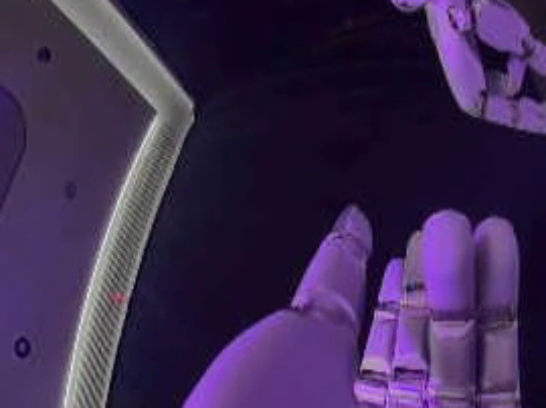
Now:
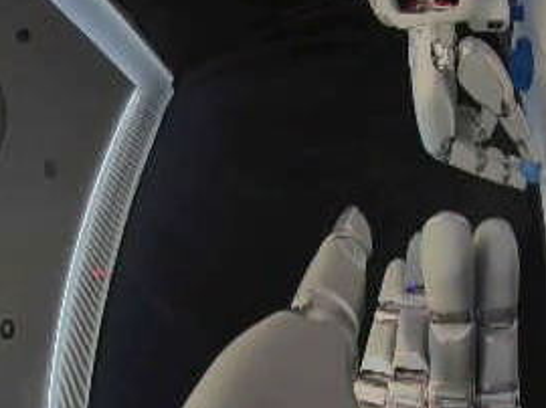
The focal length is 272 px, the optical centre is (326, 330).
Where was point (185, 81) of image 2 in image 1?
[206, 109]
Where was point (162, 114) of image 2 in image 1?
[183, 140]
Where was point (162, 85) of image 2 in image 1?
[183, 112]
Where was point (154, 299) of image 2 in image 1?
[172, 329]
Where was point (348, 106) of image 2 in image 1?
[373, 139]
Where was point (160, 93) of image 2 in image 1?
[181, 120]
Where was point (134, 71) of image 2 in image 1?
[154, 96]
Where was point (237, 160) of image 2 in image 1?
[259, 192]
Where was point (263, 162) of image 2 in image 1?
[286, 195]
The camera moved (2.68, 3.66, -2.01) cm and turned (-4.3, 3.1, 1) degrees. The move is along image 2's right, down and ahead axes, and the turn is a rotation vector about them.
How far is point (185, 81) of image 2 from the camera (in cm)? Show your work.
Same point in image 1: (206, 109)
Lens distortion: too large to triangulate
Depth: about 129.4 cm
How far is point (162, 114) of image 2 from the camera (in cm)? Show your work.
Same point in image 1: (183, 140)
Lens distortion: too large to triangulate
Depth: about 133.2 cm
